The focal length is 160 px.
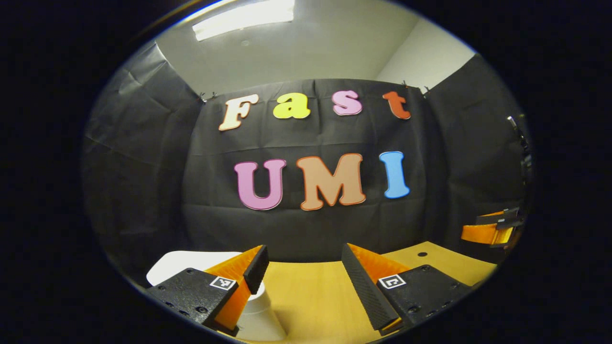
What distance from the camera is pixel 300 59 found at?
151.1 cm

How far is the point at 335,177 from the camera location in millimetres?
742

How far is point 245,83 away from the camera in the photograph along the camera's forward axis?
1.863 m

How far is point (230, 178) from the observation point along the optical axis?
2.597 ft

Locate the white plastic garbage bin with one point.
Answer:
[191, 263]

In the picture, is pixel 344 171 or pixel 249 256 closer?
pixel 249 256

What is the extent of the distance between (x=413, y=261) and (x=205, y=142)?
1383 millimetres

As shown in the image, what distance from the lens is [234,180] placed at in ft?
2.588

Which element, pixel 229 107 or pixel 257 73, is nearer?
pixel 229 107

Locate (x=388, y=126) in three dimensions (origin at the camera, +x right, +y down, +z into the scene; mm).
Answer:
(483, -310, 745)

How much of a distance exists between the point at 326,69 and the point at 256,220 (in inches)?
89.70

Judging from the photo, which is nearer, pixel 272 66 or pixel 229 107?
pixel 229 107

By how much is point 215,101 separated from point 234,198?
890 mm

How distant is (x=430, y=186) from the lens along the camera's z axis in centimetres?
64.8

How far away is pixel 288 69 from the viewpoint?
1701 mm

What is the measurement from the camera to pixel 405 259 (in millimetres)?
475

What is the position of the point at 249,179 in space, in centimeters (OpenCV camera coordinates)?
(-30.6, 3.7, 78.2)

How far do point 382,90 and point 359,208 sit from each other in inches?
35.29
